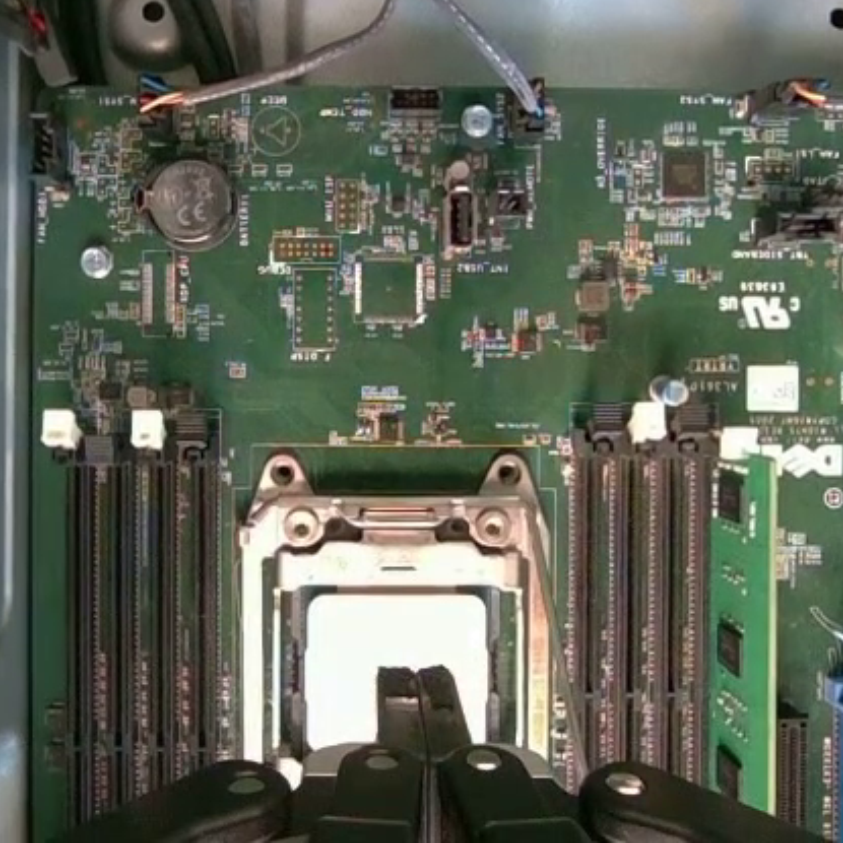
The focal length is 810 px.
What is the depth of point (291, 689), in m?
0.196
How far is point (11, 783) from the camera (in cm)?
19.5
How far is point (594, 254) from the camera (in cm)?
19.9
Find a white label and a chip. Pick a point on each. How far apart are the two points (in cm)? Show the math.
White label: at (768, 384), depth ≈ 19.9 cm
Chip: at (683, 163), depth ≈ 19.9 cm
Gap across the image ≈ 5.9 cm
Depth gap = 19.9 - 19.9 = 0.0 cm
Distance = √(gap across the image² + depth gap²) = √(5.9² + 0.0²) = 5.9 cm
